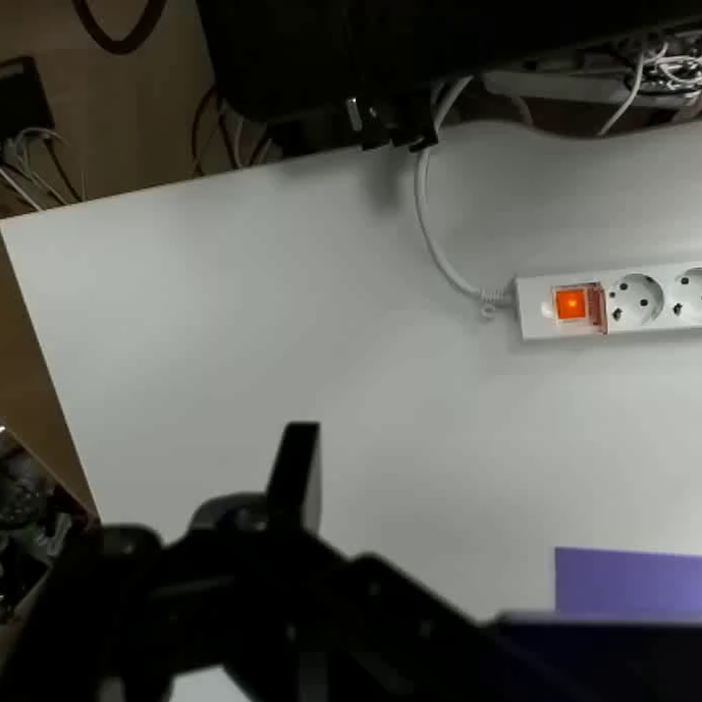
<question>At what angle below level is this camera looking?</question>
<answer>approx. 65 degrees</answer>
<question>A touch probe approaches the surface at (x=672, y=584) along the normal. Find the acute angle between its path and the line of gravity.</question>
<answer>approx. 0 degrees</answer>
